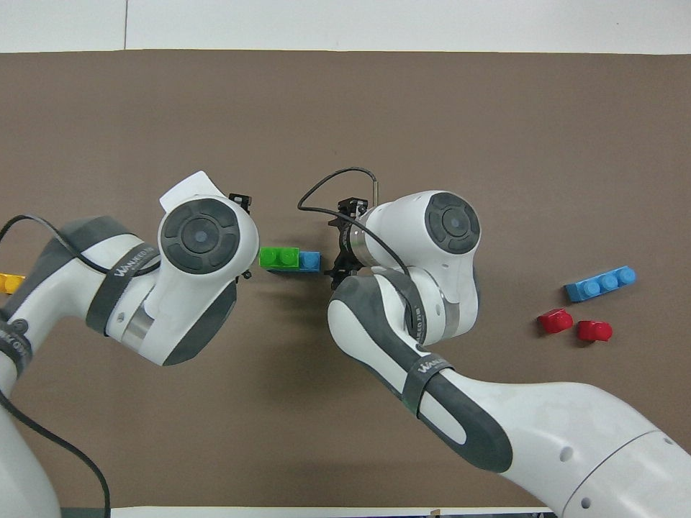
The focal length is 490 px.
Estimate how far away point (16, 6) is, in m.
0.921
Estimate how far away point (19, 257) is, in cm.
85.4
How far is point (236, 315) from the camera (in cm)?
84.6
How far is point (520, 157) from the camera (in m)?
0.880
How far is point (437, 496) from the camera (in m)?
0.815
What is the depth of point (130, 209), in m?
0.865
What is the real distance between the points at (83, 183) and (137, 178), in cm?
9.7
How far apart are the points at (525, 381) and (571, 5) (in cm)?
69.5
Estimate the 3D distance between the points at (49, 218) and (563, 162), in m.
0.916
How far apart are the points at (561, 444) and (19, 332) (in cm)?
44.8
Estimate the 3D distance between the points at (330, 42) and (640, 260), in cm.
67.2
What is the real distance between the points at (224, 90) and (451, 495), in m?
0.802
